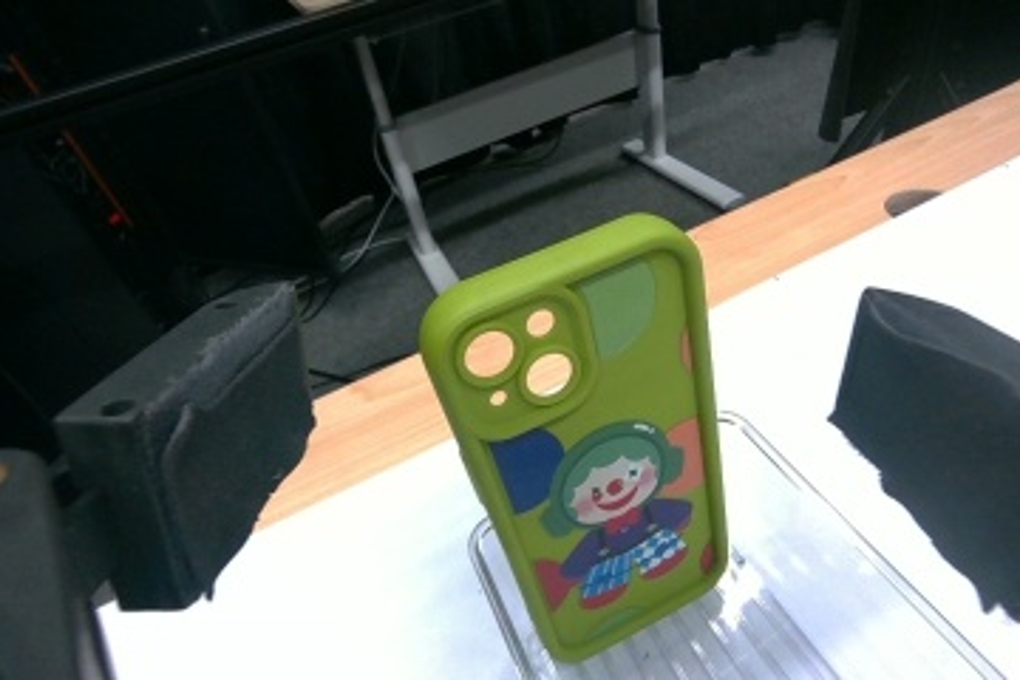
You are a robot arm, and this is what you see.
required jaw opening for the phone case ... 7 centimetres
